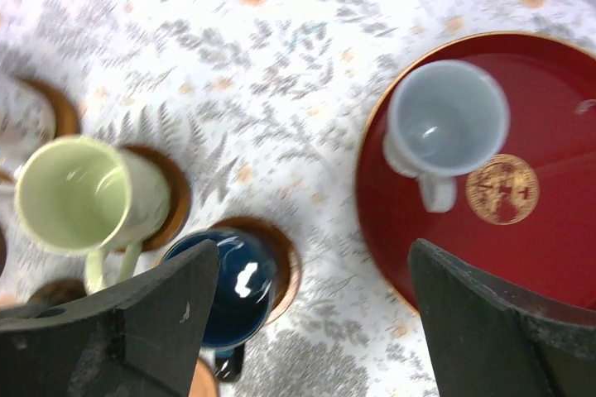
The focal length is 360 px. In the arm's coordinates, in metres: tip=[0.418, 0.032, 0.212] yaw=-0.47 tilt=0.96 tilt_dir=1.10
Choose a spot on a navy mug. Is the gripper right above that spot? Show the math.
Navy mug: at (245, 293)
Spot straight below the gripper: (316, 237)
Error right in the image: about -0.053 m
Error up in the image: about -0.041 m
Image right, in the arm's axes = (cos(yaw), sin(yaw)) = (cos(-0.47), sin(-0.47)) = (0.892, -0.453)
Image up, in the arm's axes = (-sin(yaw), cos(yaw)) = (0.453, 0.892)
Move = error right * image right + error up * image up = -0.053 * (0.892, -0.453) + (-0.041) * (0.453, 0.892) = (-0.066, -0.013) m
Target = tip + move = (0.418, 0.032) + (-0.066, -0.013) = (0.352, 0.019) m
Distance to move = sqrt((-0.066)^2 + (-0.013)^2) = 0.067 m
Lined up (within 0.02 m)? 0.067 >= 0.02, so no
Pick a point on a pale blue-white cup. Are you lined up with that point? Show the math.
Pale blue-white cup: at (447, 107)
Spot straight below the gripper: (316, 237)
Error right in the image: about 0.113 m
Error up in the image: about 0.110 m
Image right, in the arm's axes = (cos(yaw), sin(yaw)) = (cos(-0.47), sin(-0.47)) = (0.892, -0.453)
Image up, in the arm's axes = (-sin(yaw), cos(yaw)) = (0.453, 0.892)
Move = error right * image right + error up * image up = 0.113 * (0.892, -0.453) + 0.110 * (0.453, 0.892) = (0.151, 0.047) m
Target = tip + move = (0.418, 0.032) + (0.151, 0.047) = (0.569, 0.079) m
Distance to move = sqrt(0.151^2 + 0.047^2) = 0.158 m
Lined up (within 0.02 m)? 0.158 >= 0.02, so no
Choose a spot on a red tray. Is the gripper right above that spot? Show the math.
Red tray: at (552, 222)
Spot straight below the gripper: (316, 237)
Error right in the image: about 0.235 m
Error up in the image: about 0.012 m
Image right, in the arm's axes = (cos(yaw), sin(yaw)) = (cos(-0.47), sin(-0.47)) = (0.892, -0.453)
Image up, in the arm's axes = (-sin(yaw), cos(yaw)) = (0.453, 0.892)
Move = error right * image right + error up * image up = 0.235 * (0.892, -0.453) + 0.012 * (0.453, 0.892) = (0.215, -0.096) m
Target = tip + move = (0.418, 0.032) + (0.215, -0.096) = (0.633, -0.064) m
Distance to move = sqrt(0.215^2 + (-0.096)^2) = 0.235 m
Lined up (within 0.02 m)? 0.235 >= 0.02, so no
